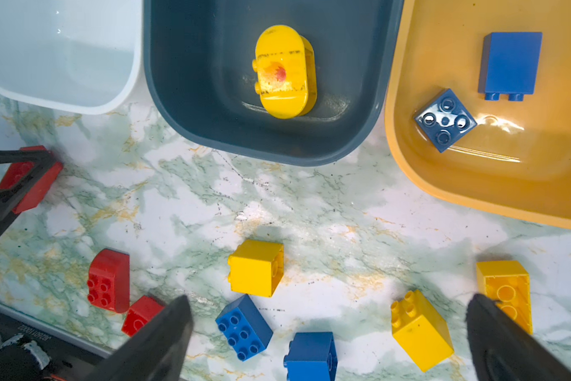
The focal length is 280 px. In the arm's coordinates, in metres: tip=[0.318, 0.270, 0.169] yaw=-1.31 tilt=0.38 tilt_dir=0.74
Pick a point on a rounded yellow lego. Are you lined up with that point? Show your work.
Rounded yellow lego: at (285, 71)
Where the gripper would land: (355, 187)
Gap right in the picture ≈ -0.048 m
Gap up in the picture ≈ 0.091 m
Picture right, in the arm's axes = (cos(yaw), sin(yaw)) = (cos(-1.31), sin(-1.31)) = (0.258, -0.966)
Picture up, in the arm's axes = (-sin(yaw), cos(yaw)) = (0.966, 0.258)
Move = gap right × picture right + gap up × picture up = -0.048 × (0.258, -0.966) + 0.091 × (0.966, 0.258) = (0.076, 0.070) m
New position = tip + move = (0.318, 0.270) + (0.076, 0.070) = (0.394, 0.340) m
Length of the move = √(0.076² + 0.070²) = 0.103 m
Lined up (within 0.02 m)? 0.103 ≥ 0.02, so no
